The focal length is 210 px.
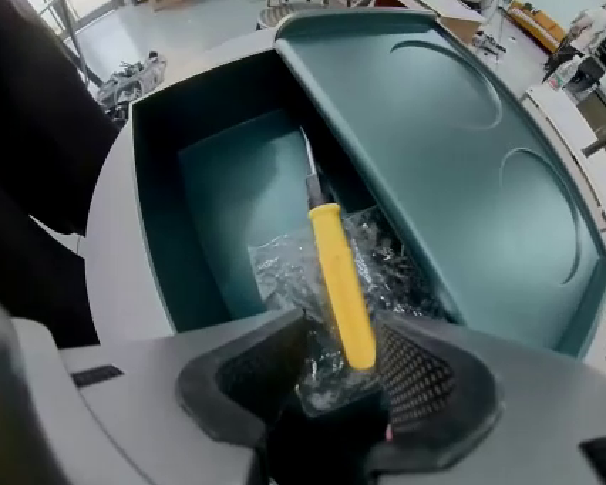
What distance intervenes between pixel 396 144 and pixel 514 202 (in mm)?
70

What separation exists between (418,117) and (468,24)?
58.64 inches

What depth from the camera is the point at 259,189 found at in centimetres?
14.4

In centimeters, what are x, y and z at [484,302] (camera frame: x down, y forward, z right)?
(2.7, 6.6, 7.0)

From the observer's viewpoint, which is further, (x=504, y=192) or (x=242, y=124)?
(x=242, y=124)

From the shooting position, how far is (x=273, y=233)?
13.9 cm

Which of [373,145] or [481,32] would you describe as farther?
[481,32]

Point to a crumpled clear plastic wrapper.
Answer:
[283, 269]

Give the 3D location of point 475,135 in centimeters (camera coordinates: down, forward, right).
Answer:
(-5.5, 8.1, 9.1)

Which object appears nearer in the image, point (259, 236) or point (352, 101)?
point (352, 101)

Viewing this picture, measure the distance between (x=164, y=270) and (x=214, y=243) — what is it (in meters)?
0.053

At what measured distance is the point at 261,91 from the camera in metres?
0.130

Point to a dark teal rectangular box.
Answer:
[198, 192]

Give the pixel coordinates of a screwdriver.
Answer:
(340, 278)

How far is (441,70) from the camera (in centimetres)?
9.0

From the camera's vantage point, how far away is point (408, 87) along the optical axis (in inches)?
3.42

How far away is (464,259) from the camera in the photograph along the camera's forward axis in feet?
0.229

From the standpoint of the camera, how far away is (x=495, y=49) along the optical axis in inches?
55.63

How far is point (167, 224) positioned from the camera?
106 mm

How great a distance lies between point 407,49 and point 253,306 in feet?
0.635
